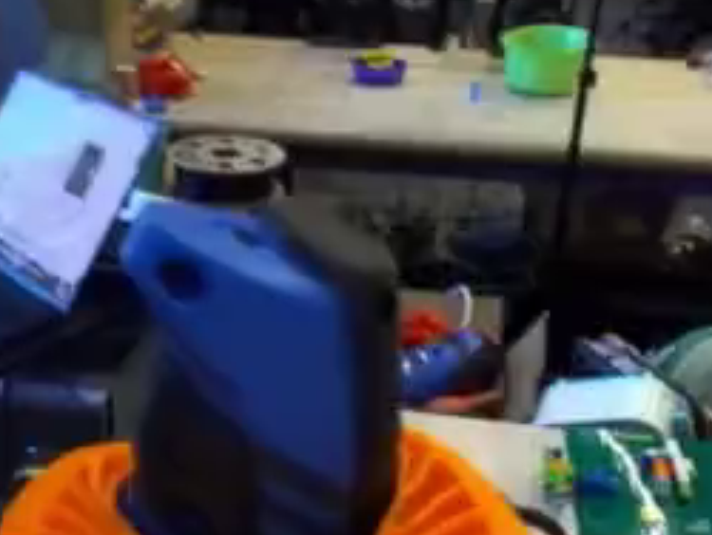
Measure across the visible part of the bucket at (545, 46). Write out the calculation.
Actual span: about 16.9 cm
Edges: (505, 61), (582, 61)
Span in pixels = 582 - 505 = 77 px
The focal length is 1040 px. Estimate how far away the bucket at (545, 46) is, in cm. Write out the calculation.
Distance = focal length * actual span / span in pixels = 1040 * 16.9 / 77 = 228.3 cm
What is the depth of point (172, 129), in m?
2.173
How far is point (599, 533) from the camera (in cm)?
78.0
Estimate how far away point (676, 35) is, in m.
5.344
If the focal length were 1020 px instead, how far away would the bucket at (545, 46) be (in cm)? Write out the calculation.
Distance = focal length * actual span / span in pixels = 1020 * 16.9 / 77 = 223.9 cm
